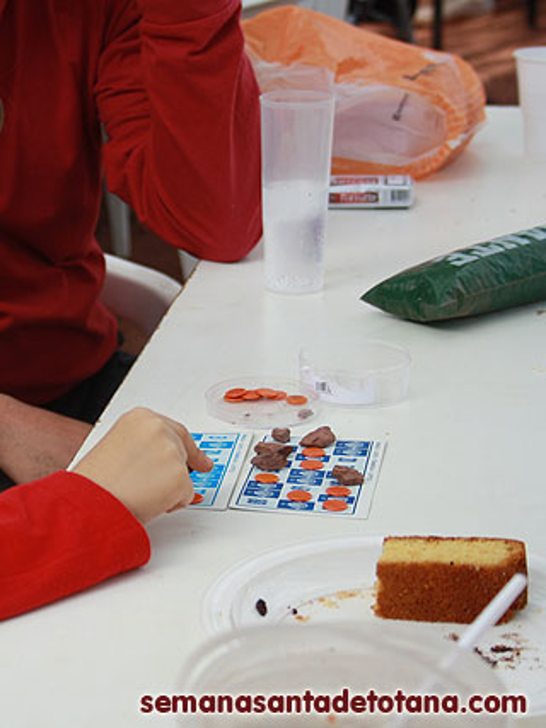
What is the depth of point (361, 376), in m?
1.82
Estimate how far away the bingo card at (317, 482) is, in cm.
168.2
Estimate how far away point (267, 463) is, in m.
1.71
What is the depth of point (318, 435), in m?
1.74
